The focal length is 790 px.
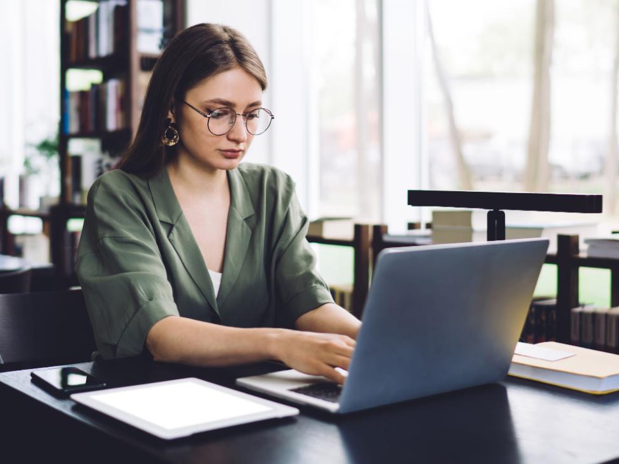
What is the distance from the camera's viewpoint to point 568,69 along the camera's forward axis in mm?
4432

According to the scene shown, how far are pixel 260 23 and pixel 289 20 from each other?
0.15 metres

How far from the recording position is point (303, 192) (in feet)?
13.5

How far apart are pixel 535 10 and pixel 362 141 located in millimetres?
1322

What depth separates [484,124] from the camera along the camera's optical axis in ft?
15.7

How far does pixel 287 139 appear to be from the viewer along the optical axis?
4.10m

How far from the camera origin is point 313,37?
4.12 meters

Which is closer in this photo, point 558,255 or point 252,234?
point 252,234

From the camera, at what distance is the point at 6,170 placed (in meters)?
7.21

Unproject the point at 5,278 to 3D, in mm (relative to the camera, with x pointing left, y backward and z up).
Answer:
(1042, -2745, -159)

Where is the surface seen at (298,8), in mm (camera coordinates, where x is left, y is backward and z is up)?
(59, -4084, 1149)

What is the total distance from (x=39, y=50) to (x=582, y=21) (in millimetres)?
4760

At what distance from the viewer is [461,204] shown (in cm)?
133

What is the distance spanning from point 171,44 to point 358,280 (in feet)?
4.64

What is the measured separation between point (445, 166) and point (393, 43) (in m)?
1.43

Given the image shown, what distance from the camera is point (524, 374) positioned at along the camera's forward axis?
4.19 feet

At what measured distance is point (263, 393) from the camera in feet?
3.83

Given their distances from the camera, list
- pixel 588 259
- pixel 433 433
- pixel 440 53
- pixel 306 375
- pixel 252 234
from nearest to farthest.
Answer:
pixel 433 433 → pixel 306 375 → pixel 252 234 → pixel 588 259 → pixel 440 53

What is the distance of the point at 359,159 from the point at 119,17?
185 cm

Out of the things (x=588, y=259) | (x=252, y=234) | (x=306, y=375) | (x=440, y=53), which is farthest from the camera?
(x=440, y=53)

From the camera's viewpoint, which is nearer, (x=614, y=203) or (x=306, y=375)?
(x=306, y=375)

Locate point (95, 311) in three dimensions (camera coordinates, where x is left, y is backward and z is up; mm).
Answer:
(408, -1525, -153)

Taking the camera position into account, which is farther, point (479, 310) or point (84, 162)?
point (84, 162)
